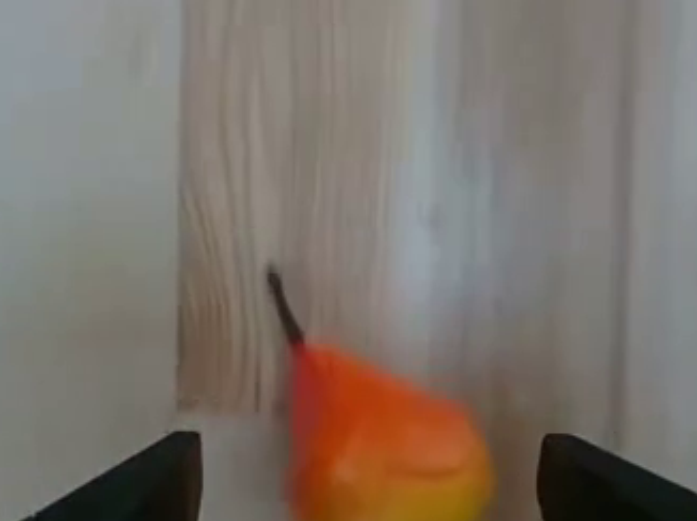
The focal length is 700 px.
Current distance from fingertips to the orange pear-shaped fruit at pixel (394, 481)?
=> 0.4 in away.
